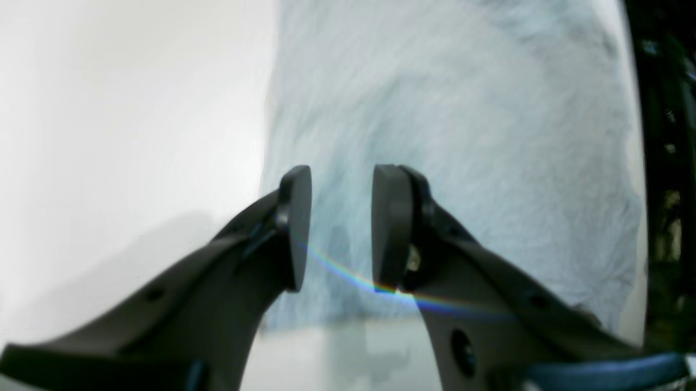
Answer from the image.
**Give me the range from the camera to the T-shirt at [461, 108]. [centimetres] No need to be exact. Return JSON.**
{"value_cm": 31}

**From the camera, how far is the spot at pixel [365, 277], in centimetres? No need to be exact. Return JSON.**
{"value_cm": 23}

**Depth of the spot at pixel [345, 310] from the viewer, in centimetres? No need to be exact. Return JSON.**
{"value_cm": 22}

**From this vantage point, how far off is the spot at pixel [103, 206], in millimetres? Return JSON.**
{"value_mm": 149}

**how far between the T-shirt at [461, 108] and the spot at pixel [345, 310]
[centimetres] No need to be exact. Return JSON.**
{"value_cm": 23}

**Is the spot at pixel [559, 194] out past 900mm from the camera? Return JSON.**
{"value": false}

